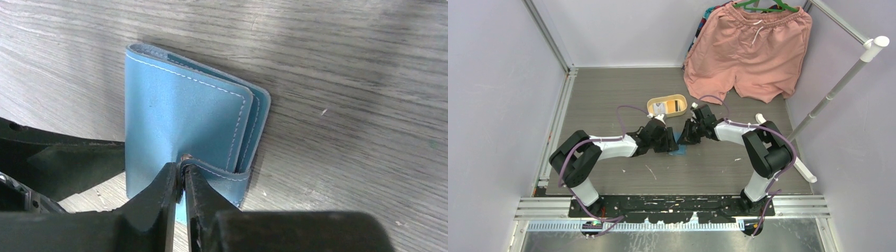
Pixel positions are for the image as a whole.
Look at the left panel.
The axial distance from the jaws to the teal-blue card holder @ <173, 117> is 14 mm.
